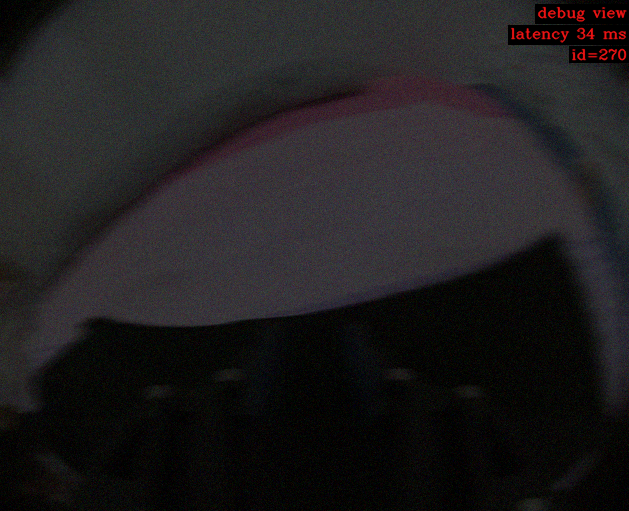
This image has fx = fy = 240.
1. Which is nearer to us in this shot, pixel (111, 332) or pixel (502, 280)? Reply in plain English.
Pixel (111, 332) and pixel (502, 280) differ in depth, and the closer of them is pixel (502, 280).
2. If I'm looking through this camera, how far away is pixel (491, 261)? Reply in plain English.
The z-distance from the camera to pixel (491, 261) is 138 millimeters.
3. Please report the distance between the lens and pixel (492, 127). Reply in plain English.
From the lens, pixel (492, 127) is about 225 millimeters away.
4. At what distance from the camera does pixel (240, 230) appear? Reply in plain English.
The camera sees pixel (240, 230) at a depth of 214 millimeters.
